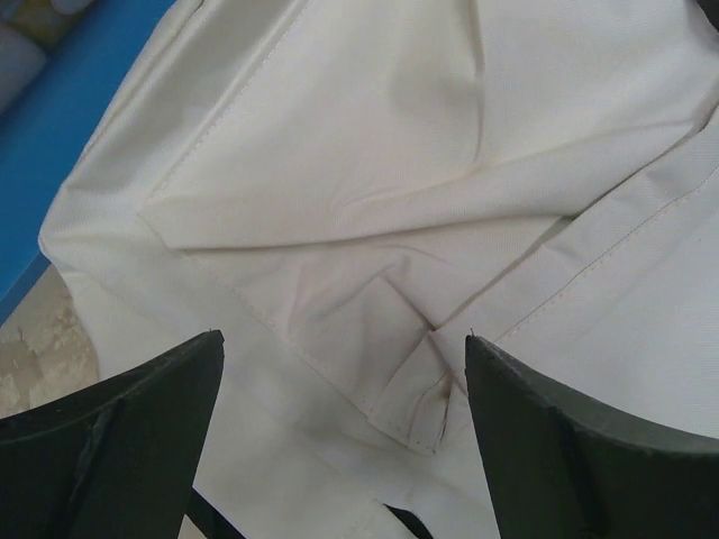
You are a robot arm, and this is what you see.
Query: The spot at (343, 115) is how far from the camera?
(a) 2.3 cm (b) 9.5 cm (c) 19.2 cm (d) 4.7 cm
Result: (c)
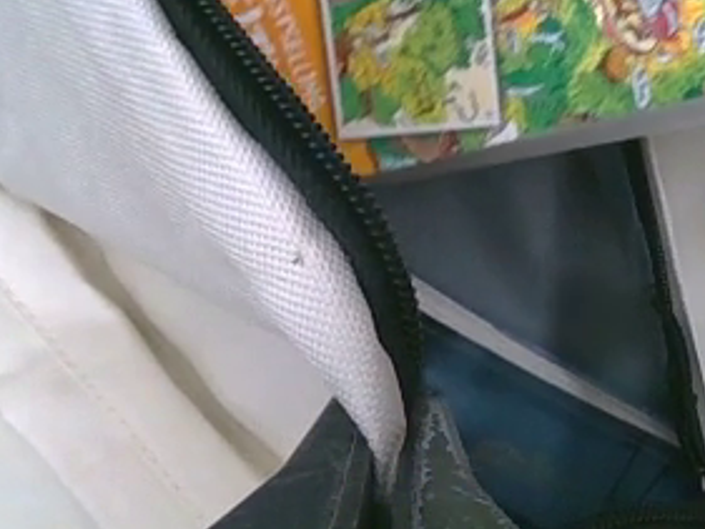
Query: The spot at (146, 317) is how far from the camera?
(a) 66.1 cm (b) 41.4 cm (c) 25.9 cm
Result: (c)
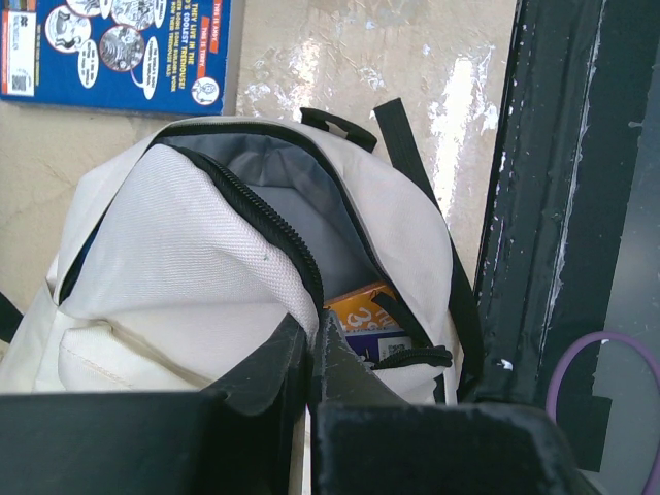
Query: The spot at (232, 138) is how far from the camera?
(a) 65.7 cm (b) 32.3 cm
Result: (b)
